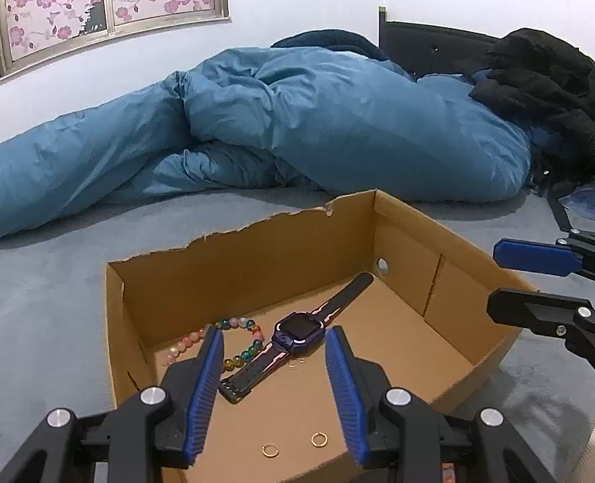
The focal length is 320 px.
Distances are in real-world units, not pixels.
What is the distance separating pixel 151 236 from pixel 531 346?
0.58 m

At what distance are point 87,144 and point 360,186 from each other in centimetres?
50.8

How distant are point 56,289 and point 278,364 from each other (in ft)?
1.15

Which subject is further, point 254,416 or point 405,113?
point 405,113

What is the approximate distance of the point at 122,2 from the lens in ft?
4.08

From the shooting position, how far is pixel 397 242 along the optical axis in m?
0.35

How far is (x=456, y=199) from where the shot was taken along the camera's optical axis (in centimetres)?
54.7

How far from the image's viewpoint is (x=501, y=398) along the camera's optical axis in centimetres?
24.1

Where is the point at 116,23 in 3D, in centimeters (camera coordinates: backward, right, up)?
(-130.0, -99.2, 127.3)

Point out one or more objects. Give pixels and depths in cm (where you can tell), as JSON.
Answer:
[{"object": "open cardboard box", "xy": [468, 326], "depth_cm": 27.5}, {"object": "rumpled blue duvet", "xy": [270, 128], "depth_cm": 50.2}, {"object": "purple smartwatch", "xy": [296, 334], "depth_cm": 30.1}, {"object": "multicoloured bead bracelet", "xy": [239, 329]}]

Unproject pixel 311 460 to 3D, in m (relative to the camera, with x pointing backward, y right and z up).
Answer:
(-0.206, 0.014, -0.169)

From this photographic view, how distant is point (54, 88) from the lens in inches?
45.55

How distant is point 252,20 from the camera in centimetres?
147.5

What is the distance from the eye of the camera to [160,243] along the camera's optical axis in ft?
1.58

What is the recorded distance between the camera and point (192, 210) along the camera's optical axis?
1.883 feet

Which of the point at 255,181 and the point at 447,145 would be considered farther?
the point at 255,181

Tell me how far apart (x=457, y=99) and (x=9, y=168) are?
3.641 feet

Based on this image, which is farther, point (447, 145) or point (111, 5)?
point (111, 5)
